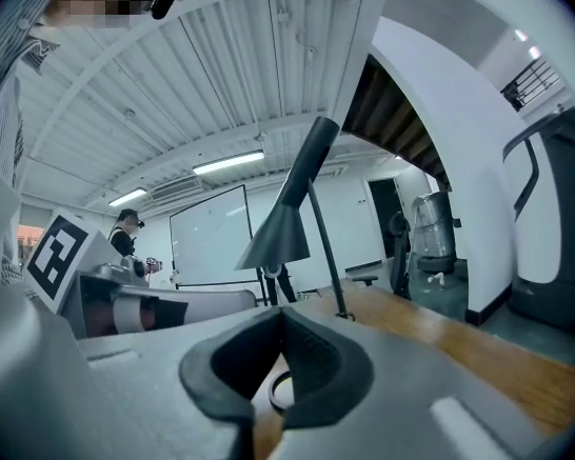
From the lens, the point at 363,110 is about 180 centimeters away.
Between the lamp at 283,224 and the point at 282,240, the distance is 3 centimeters.
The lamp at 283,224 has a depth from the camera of 25 centimeters.
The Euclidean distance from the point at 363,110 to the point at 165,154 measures 308 centimeters.
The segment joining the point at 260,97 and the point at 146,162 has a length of 217 centimeters.
